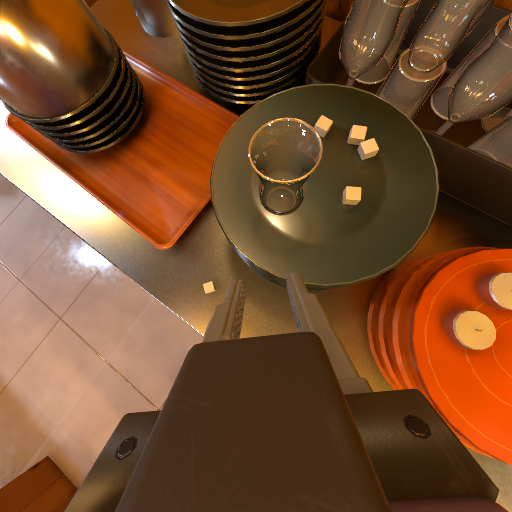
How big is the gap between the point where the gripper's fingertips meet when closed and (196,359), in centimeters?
12.5

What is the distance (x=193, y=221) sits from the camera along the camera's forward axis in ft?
1.18

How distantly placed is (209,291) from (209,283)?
1.2cm

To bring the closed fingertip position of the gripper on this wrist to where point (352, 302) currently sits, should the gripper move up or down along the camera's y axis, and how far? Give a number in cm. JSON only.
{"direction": "down", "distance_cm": 4.7}

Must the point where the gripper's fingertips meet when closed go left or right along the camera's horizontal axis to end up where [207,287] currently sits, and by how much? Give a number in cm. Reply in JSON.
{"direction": "left", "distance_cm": 8.4}

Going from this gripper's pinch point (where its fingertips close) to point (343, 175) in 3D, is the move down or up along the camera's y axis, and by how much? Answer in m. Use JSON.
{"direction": "up", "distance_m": 0.117}

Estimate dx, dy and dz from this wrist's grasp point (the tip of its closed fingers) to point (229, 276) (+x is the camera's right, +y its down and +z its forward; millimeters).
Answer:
(-51, 10, 168)

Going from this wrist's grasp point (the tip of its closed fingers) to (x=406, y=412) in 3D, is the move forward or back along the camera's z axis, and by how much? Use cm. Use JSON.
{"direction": "back", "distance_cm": 11.9}

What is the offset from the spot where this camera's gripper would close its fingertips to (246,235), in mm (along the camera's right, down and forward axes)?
(-18, -47, 59)

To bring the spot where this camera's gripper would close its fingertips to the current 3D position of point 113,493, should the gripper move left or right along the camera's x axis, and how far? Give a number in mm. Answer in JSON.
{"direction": "left", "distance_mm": 37}

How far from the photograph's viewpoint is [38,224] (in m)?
1.39

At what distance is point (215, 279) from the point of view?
1.103 ft

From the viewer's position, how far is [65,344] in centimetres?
121.1

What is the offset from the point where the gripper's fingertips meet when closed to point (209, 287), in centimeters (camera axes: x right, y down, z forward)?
(-8.1, 2.6, 15.6)

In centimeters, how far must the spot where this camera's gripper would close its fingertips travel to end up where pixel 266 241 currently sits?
7.1

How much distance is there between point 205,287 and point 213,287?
0.01 metres

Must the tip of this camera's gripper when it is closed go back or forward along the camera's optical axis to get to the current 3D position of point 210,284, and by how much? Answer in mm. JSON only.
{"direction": "forward", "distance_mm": 156}

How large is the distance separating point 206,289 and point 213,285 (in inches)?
0.49

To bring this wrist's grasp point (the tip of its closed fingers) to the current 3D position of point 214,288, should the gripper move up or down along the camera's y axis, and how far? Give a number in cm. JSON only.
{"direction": "down", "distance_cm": 2.7}

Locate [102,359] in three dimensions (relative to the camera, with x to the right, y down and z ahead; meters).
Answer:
(-0.882, 0.594, 1.176)
